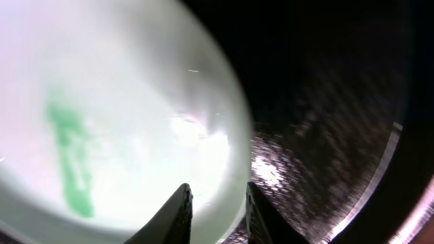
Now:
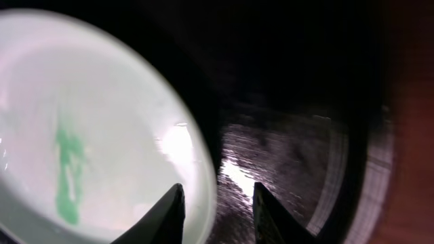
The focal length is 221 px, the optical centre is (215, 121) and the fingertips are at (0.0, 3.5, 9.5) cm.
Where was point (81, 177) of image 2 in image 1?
[86, 159]
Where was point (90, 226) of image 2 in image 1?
[108, 218]
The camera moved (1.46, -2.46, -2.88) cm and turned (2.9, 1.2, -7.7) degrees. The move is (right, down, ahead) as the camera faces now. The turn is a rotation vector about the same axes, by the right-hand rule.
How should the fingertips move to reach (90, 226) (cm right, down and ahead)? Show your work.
Match in image 1: (108, 218)
Lens distortion: small
Without the rotation = (108, 218) rotated by (-2.9, -1.2, 7.7) degrees = (86, 217)
Parallax in y = 217 - 226 = -9 px, too small to triangulate
Depth ≈ 17.9 cm
Right of the camera = (x - centre x) × depth / focal length = (90 - 215) × 17.9 / 221 = -10.1 cm
Down from the camera = (y - centre y) × depth / focal length = (226 - 121) × 17.9 / 221 = 8.5 cm
From the fingertips = (right, down, depth) - fingertips = (-10.1, 8.5, 17.9) - (0.0, 3.5, 9.5) = (-10.1, 5.0, 8.4) cm
Would the fingertips close on that exact spot? no
